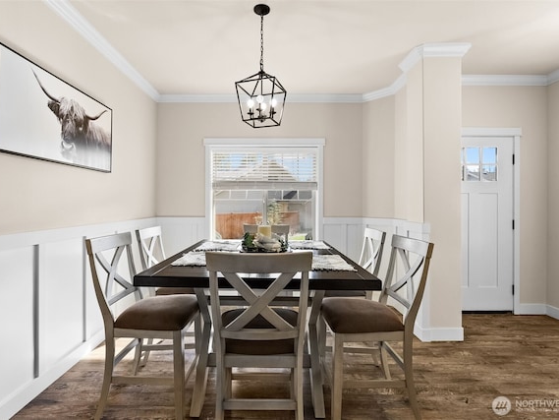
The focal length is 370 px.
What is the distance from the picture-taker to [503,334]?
3425 mm

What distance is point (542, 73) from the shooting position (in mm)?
3948

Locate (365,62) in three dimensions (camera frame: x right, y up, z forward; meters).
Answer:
(0.83, 1.42, 3.57)

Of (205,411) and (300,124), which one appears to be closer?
(205,411)

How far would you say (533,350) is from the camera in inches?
121

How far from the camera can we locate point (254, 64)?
356 centimetres

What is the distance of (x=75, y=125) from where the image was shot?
2.59m

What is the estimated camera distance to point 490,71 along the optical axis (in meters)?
3.87

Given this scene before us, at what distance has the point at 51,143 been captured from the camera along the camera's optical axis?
7.51 feet

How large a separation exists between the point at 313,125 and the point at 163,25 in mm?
2258

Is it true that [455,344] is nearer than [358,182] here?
Yes

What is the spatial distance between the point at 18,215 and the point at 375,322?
2069mm

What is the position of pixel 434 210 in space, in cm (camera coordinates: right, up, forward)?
(138, -1, 330)

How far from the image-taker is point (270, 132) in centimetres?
454

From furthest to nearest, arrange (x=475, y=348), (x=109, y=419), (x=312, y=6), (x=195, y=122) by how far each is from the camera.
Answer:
(x=195, y=122) → (x=475, y=348) → (x=312, y=6) → (x=109, y=419)

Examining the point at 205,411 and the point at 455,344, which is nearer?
the point at 205,411

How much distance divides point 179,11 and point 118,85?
118 cm

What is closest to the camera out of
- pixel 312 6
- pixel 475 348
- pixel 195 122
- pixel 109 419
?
pixel 109 419

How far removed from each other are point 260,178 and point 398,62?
6.63 feet

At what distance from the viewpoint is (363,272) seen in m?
1.97

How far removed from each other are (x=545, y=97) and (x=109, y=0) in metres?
4.36

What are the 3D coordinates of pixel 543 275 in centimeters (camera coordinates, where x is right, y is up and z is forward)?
(288, -72, 409)

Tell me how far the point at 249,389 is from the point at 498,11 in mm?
3135
